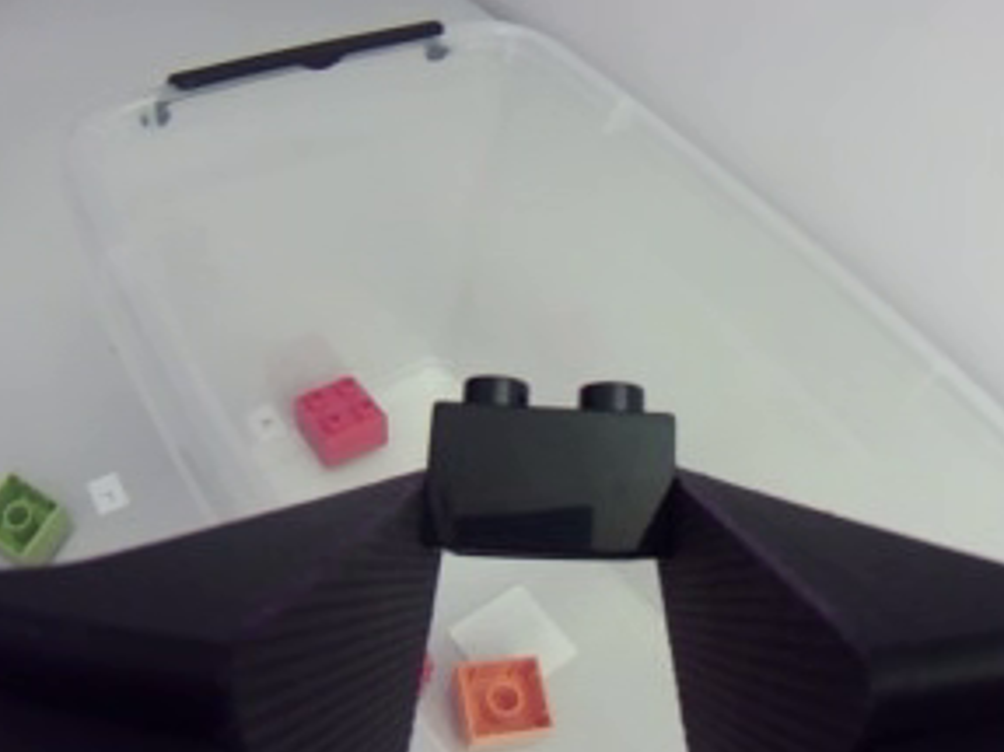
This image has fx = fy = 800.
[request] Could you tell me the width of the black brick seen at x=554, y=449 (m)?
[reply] About 0.019 m across.
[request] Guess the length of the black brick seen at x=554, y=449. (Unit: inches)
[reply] Looks like 1.2 in.
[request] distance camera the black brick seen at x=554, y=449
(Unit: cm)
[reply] Approximately 9.9 cm.
